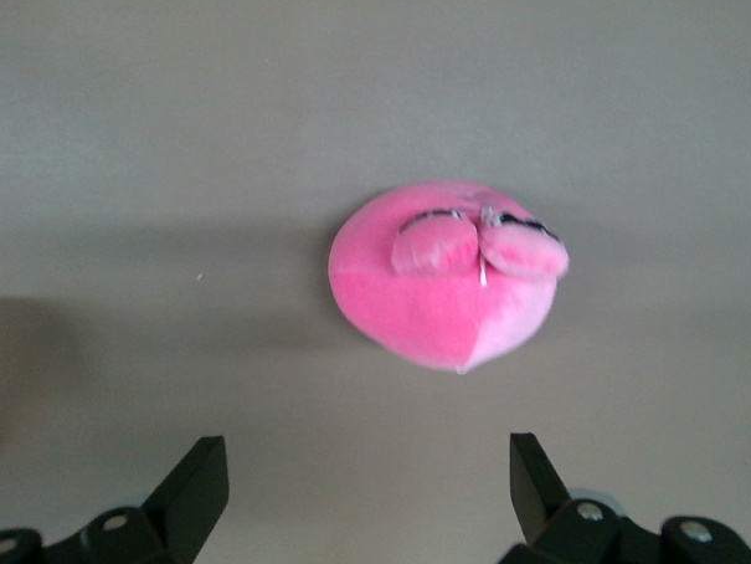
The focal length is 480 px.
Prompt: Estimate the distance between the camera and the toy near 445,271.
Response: 27.7 cm

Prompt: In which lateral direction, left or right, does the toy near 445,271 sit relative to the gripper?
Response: Right

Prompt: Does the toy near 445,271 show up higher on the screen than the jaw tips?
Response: Yes

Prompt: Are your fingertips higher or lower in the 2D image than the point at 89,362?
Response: Lower

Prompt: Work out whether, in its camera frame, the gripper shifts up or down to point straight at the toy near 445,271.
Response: Up

